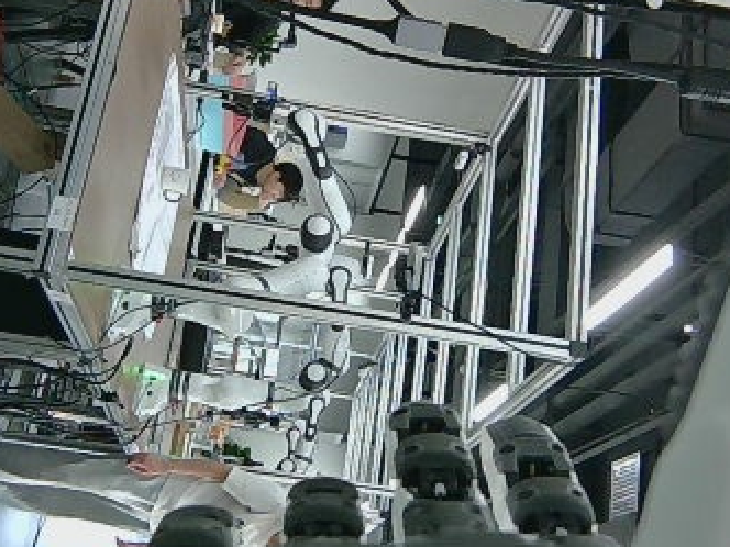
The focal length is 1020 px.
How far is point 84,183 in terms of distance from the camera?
88.15 inches

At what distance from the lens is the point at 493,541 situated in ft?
0.328

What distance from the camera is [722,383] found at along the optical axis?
7.6 cm

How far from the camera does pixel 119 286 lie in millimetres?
2235

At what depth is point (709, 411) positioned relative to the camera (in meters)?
0.076

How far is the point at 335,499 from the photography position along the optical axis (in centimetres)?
19.3

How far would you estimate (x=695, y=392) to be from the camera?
7.8 cm

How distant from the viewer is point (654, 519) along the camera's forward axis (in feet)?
0.256

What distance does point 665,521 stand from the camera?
7.7 cm
